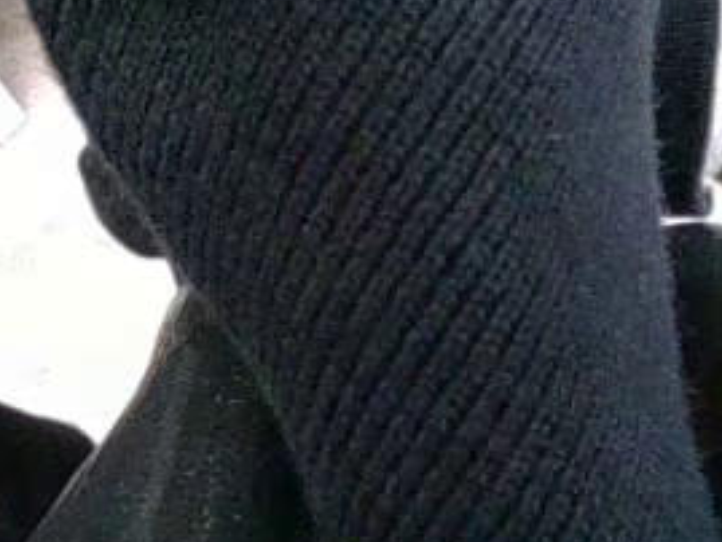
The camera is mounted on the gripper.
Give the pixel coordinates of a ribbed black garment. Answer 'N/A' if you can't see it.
385,127

